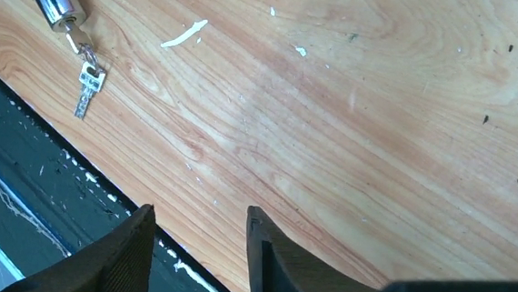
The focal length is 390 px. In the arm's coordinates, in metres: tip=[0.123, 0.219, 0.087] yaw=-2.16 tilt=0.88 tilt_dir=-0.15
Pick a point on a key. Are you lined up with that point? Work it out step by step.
Key: pixel (94, 74)
Spot straight below the gripper: (269, 189)
Error right in the image ≈ -0.122 m
Error up in the image ≈ 0.069 m
Image right, in the arm's axes = (cos(yaw), sin(yaw)) = (cos(-2.16), sin(-2.16)) = (-0.556, -0.831)
Image up, in the arm's axes = (-sin(yaw), cos(yaw)) = (0.831, -0.556)
Move = error right × image right + error up × image up = -0.122 × (-0.556, -0.831) + 0.069 × (0.831, -0.556) = (0.125, 0.063) m
New position = tip + move = (0.123, 0.219) + (0.125, 0.063) = (0.248, 0.282) m
Distance to move = √(0.125² + 0.063²) = 0.140 m
Lined up (within 0.02 m)? 0.140 ≥ 0.02, so no
